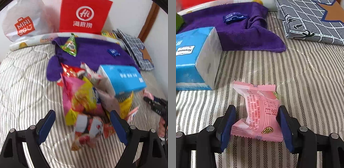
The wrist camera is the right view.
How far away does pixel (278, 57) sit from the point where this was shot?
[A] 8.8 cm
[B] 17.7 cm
B
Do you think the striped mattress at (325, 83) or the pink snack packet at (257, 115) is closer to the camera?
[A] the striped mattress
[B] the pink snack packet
B
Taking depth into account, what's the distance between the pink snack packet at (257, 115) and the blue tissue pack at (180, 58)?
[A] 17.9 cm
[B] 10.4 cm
B
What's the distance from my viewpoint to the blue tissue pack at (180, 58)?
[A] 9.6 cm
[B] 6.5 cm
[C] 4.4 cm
A
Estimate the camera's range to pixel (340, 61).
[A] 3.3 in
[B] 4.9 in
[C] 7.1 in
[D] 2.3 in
C
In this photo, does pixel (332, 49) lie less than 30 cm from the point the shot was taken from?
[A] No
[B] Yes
B
